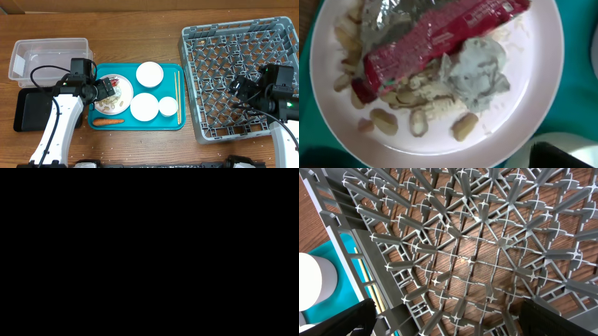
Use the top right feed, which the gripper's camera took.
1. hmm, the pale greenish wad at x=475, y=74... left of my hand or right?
Right
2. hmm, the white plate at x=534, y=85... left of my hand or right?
Right
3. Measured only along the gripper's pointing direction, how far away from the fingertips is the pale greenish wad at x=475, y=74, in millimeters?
Approx. 53 mm
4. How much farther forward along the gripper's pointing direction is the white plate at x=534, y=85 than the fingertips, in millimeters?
Approx. 105 mm
